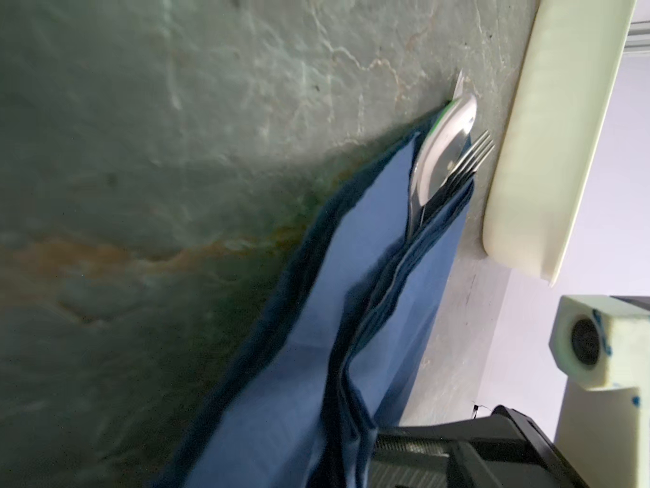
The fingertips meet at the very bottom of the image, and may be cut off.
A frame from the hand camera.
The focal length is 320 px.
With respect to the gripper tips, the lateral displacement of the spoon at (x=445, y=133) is 3.6 cm to the right.
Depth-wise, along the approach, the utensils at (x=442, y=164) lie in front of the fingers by 8.5 cm.
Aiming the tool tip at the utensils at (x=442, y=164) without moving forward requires 3.7 cm to the right and 6.8 cm up.
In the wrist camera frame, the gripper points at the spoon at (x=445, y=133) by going up.
